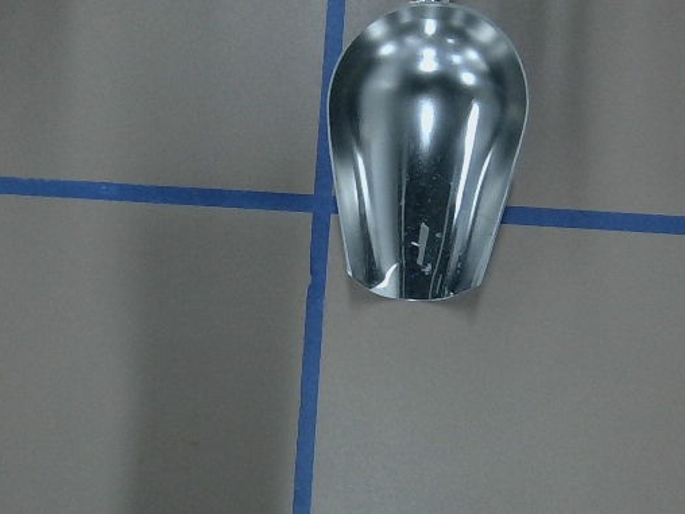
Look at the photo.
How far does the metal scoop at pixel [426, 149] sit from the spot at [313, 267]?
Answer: approximately 3.6in
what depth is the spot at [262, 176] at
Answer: approximately 13.7in
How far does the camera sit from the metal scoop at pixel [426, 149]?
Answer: approximately 12.1in
